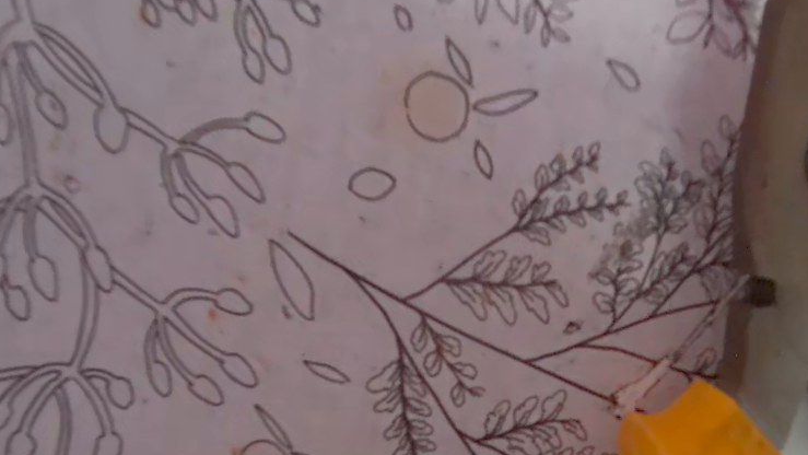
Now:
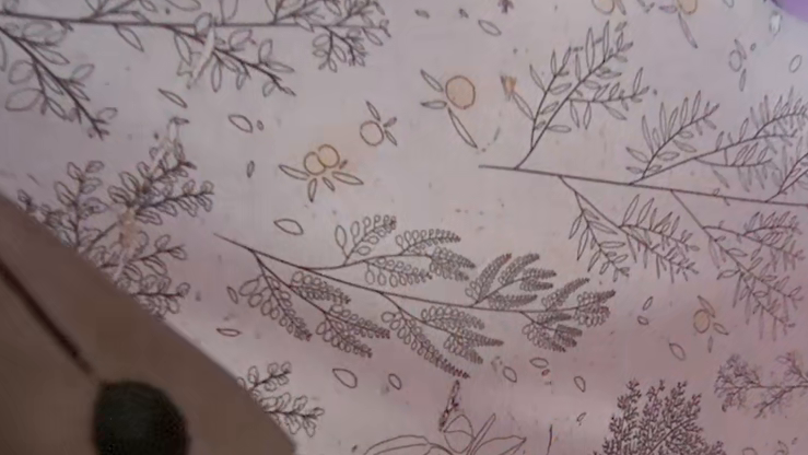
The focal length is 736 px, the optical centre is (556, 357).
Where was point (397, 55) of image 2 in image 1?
out of view
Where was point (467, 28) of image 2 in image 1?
out of view
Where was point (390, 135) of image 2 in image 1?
out of view
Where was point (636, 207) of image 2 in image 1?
out of view
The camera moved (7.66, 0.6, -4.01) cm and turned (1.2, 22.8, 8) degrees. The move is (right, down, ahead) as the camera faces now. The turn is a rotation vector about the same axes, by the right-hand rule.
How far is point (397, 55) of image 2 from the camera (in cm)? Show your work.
Match in image 1: out of view, so can't triangulate
Depth by eye ≈ 18.8 cm
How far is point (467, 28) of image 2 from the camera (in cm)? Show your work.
Match in image 1: out of view, so can't triangulate
Depth by eye ≈ 19.7 cm
